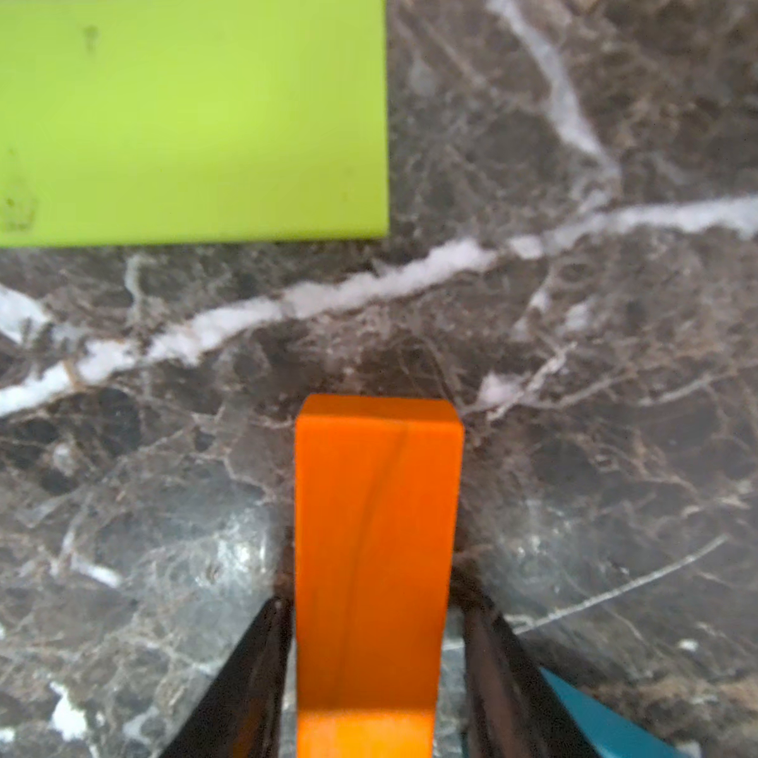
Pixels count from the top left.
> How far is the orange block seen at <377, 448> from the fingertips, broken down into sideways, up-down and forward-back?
The end effector reaches the orange block with its fingertips after moving 0.0 centimeters left, 4.7 centimeters up and 0.4 centimeters back.
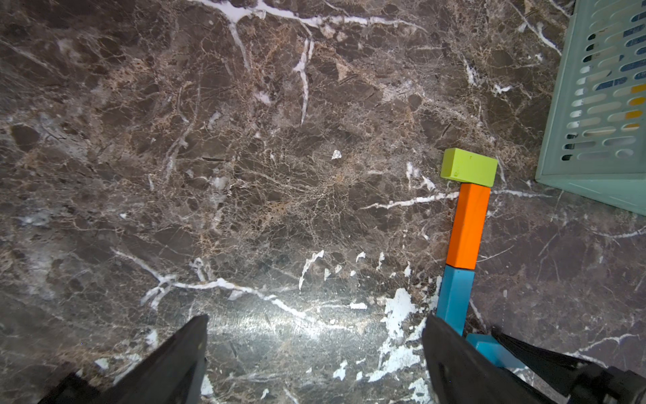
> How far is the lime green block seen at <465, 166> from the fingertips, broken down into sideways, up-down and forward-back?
The end effector reaches the lime green block seen at <465, 166> with its fingertips after moving 16.3 centimeters right, 1.0 centimeters up and 17.4 centimeters forward.
